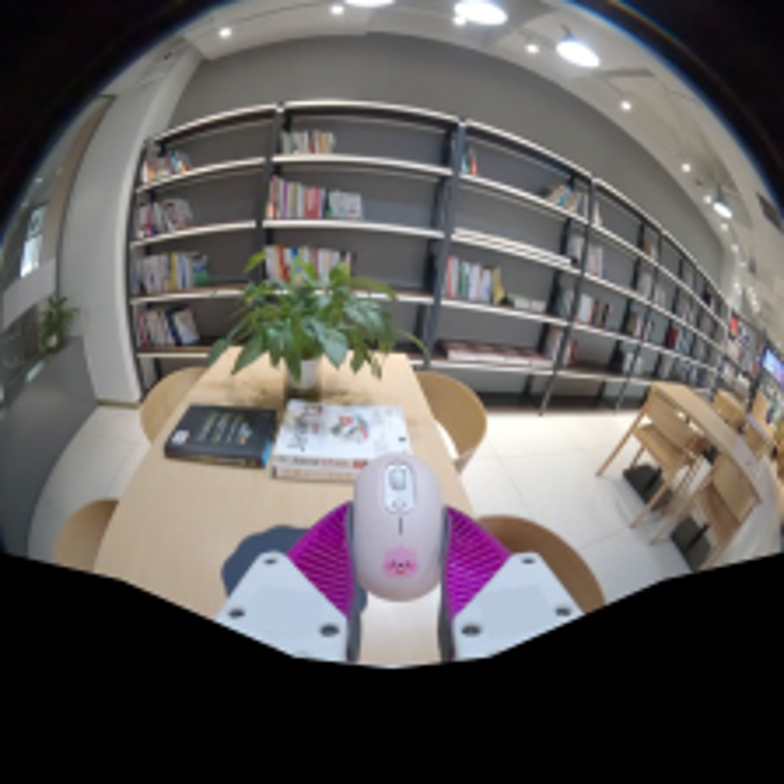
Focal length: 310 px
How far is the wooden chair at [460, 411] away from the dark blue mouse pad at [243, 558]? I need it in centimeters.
79.8 cm
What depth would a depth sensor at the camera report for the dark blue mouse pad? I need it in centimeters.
37.6 cm
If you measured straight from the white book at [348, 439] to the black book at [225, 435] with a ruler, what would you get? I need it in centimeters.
27.1 cm
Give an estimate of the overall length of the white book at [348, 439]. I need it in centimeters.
25.7 cm
